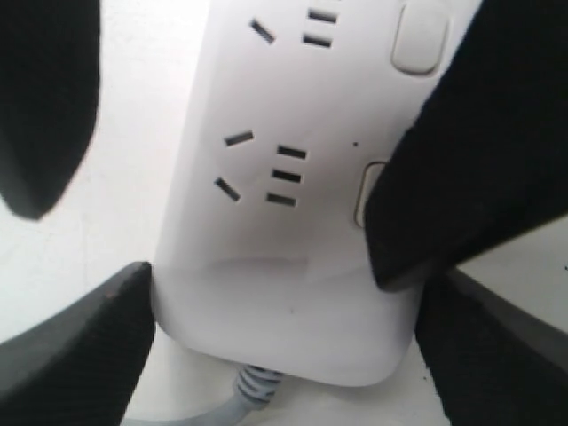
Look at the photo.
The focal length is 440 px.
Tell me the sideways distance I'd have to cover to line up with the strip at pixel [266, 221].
0.006 m to the left
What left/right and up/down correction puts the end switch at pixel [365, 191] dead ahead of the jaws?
0.019 m to the right; 0.035 m up
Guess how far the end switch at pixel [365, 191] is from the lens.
0.107 m
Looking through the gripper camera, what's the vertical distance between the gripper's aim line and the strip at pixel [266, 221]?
0.028 m up
